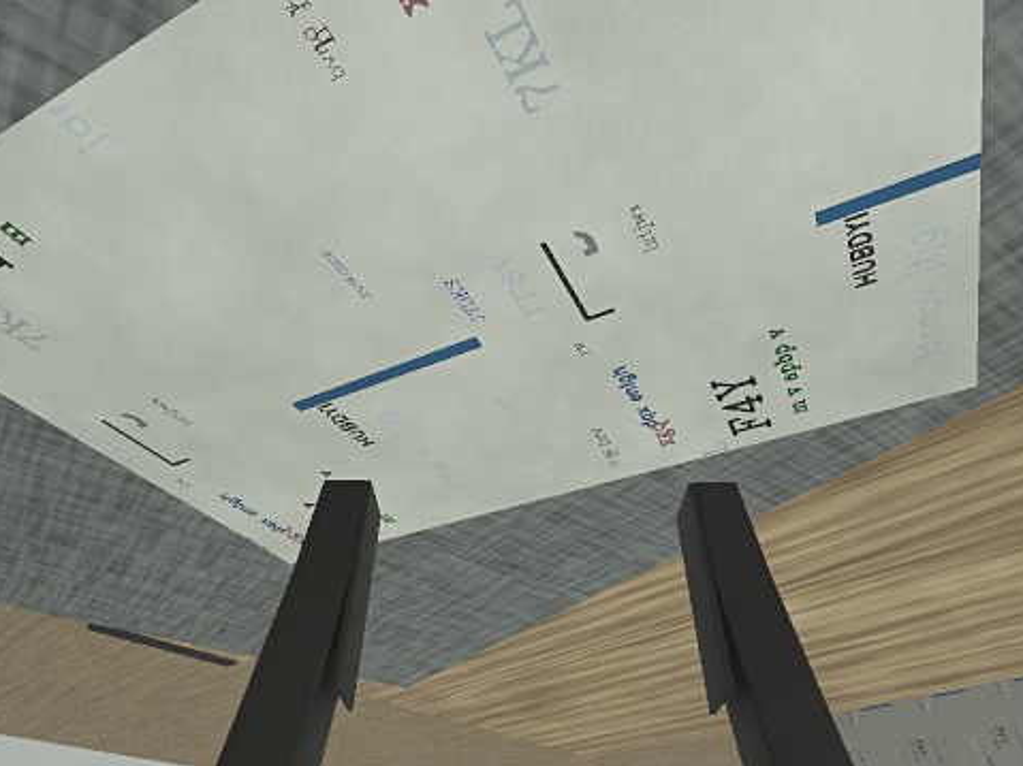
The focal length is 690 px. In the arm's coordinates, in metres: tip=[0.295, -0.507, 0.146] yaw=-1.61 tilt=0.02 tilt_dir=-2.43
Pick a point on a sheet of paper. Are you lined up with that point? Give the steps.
Sheet of paper: at (460, 244)
Going straight down, the gripper lands at: (521, 231)
Gap right in the picture: about -0.016 m
Gap up in the picture: about -0.005 m
Picture right, in the arm's axes = (cos(yaw), sin(yaw)) = (cos(-1.61), sin(-1.61)) = (-0.039, -0.999)
Picture up, in the arm's axes = (-sin(yaw), cos(yaw)) = (0.999, -0.039)
Move = gap right * picture right + gap up * picture up = -0.016 * (-0.039, -0.999) + (-0.005) * (0.999, -0.039) = (-0.004, 0.016) m
Target = tip + move = (0.295, -0.507) + (-0.004, 0.016) = (0.291, -0.491) m
Length of the move = sqrt((-0.004)^2 + 0.016^2) = 0.016 m
Lined up (within 0.02 m)? 0.016 < 0.02, so yes
